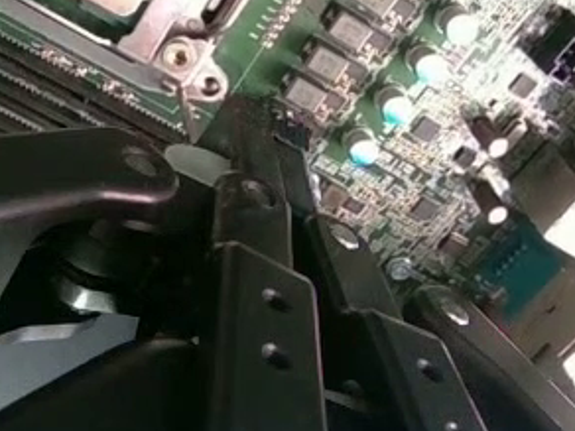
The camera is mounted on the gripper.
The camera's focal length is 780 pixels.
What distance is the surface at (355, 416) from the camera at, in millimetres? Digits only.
92

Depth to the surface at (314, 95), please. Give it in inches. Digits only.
8.2

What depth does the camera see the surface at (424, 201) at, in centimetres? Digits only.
23.6

